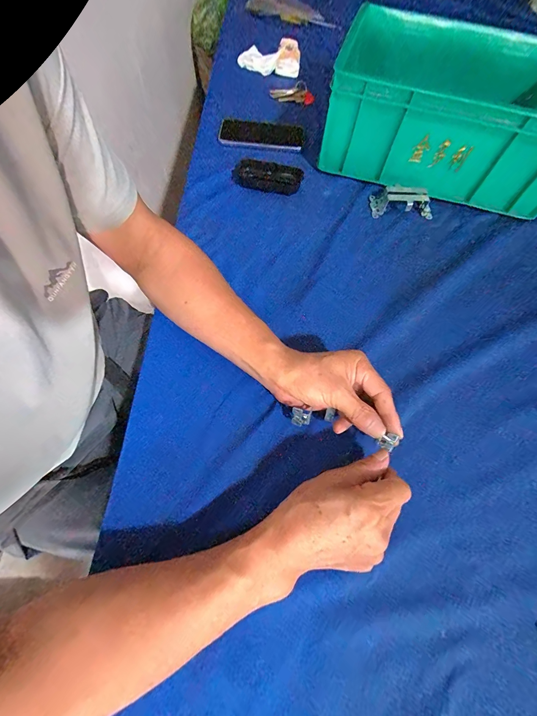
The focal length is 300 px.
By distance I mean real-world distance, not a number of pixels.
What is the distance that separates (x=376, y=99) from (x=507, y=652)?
68.4 centimetres

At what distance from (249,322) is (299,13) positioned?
1.036 meters

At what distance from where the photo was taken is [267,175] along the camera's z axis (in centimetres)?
56.6

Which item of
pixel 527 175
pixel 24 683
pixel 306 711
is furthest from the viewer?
pixel 527 175

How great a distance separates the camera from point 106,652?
201 millimetres

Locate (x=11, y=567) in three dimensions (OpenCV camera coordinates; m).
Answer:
(-0.492, 0.401, 0.573)

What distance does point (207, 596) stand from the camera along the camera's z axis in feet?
0.739

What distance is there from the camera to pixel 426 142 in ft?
1.577

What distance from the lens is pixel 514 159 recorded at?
49.5 cm

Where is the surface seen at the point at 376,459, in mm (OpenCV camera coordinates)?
(102, 97, 284)

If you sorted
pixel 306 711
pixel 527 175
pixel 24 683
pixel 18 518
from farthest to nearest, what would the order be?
1. pixel 527 175
2. pixel 18 518
3. pixel 306 711
4. pixel 24 683

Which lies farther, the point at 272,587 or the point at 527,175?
the point at 527,175

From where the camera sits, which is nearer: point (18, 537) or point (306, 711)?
point (306, 711)

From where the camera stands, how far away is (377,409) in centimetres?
29.5

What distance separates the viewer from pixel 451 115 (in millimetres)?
436

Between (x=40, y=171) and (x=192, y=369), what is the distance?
0.230 meters

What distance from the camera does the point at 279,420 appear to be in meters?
0.353

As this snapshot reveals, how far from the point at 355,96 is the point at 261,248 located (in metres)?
0.278

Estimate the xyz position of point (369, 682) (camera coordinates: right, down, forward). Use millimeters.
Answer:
(88, 281, 259)

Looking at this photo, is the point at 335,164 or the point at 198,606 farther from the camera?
the point at 335,164

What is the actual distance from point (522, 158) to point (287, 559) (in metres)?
0.673

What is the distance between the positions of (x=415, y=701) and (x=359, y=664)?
4.7 cm

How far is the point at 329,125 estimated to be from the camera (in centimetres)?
50.9
